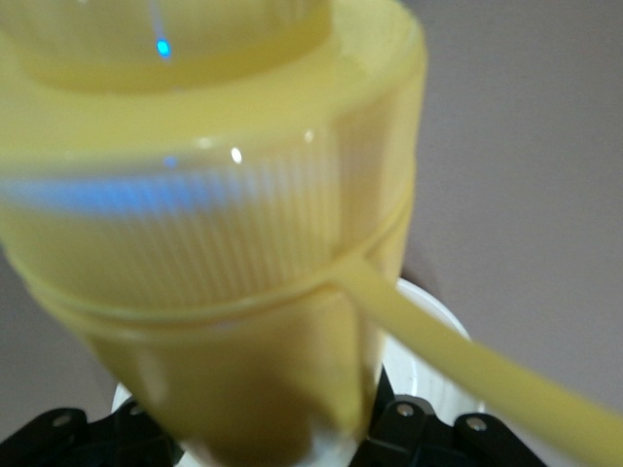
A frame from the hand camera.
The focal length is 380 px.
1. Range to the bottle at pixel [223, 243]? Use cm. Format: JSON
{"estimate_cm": 8}
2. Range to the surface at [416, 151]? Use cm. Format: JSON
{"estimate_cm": 19}
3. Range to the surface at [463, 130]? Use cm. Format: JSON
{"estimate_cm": 19}
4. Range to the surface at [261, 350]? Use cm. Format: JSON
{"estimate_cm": 8}
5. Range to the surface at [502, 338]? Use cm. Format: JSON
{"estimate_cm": 23}
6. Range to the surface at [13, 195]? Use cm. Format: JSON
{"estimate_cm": 9}
